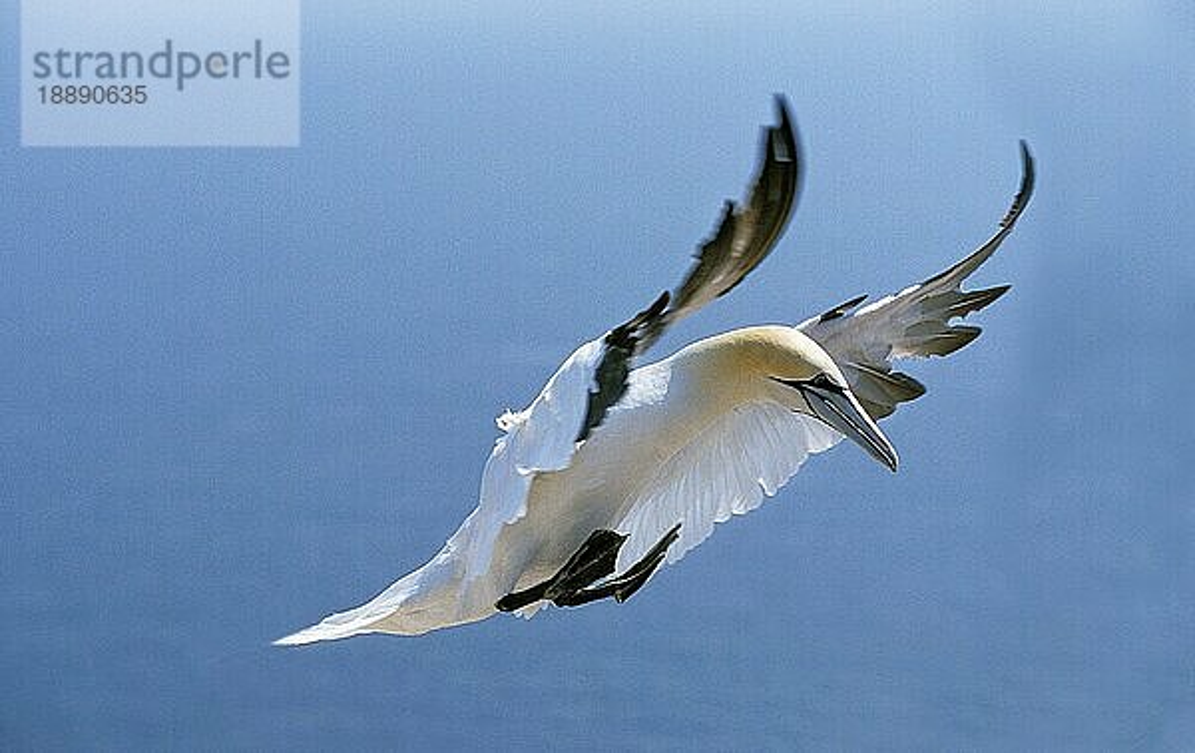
In this picture, how far from the camera is the white bird in flight at (678, 427)?
[A] 2.72m
[B] 5.35m
[C] 1.38m
[D] 10.55m
[A] 2.72m
i need the depth for point (534, 516)
[A] 4.01m
[B] 2.77m
[B] 2.77m
How far does point (640, 536) lie from the point of view of this shot?
[A] 14.68m
[B] 3.11m
[C] 31.91m
[D] 6.75m
[B] 3.11m
What depth does the camera see point (568, 465) at?
[A] 3.93m
[B] 1.85m
[C] 2.70m
[D] 1.27m
[C] 2.70m
i need the depth for point (638, 431)
[A] 10.40m
[B] 20.40m
[C] 2.71m
[D] 5.31m
[C] 2.71m
